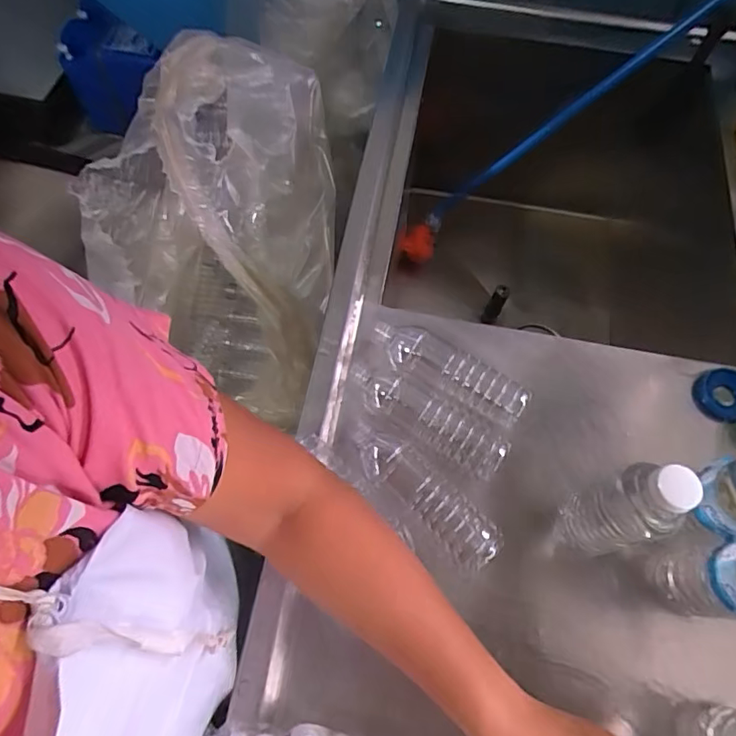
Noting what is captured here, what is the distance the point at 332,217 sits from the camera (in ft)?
2.916

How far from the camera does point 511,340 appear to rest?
0.597 m

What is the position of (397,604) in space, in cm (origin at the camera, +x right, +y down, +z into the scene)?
(2.0, 16.0, 35.4)

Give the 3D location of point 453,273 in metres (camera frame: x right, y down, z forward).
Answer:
(0.173, -0.192, 1.063)

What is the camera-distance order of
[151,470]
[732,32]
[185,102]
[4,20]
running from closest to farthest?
[151,470] < [185,102] < [732,32] < [4,20]

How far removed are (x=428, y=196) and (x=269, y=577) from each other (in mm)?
903

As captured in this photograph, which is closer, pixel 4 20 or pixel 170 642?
pixel 170 642

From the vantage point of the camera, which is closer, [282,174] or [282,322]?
[282,322]

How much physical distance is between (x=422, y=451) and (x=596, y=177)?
792 mm

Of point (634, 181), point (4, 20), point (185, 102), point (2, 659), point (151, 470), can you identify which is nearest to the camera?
point (2, 659)

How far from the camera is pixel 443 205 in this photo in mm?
1127

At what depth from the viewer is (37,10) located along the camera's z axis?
141.5 centimetres

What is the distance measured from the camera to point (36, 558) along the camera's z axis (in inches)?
8.29

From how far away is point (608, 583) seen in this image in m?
0.523

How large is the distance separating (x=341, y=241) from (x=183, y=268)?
0.507 meters

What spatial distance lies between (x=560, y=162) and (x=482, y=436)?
2.388 ft

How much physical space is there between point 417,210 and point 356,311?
614 millimetres

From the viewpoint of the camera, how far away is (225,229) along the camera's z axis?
0.808 metres

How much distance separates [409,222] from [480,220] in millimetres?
151

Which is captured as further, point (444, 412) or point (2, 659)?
point (444, 412)

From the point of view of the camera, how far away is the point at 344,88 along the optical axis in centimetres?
118.4

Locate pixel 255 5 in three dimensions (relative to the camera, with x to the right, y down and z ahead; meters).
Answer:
(-0.233, -0.754, 1.090)

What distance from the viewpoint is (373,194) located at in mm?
1313
